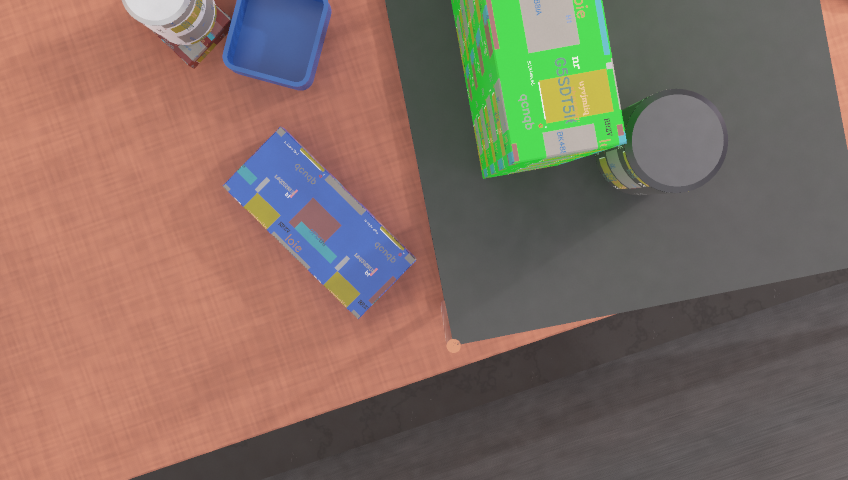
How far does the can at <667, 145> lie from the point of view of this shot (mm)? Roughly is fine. 653mm.
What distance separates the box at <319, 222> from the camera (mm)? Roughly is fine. 1070mm.
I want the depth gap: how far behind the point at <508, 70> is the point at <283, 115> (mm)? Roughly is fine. 593mm.
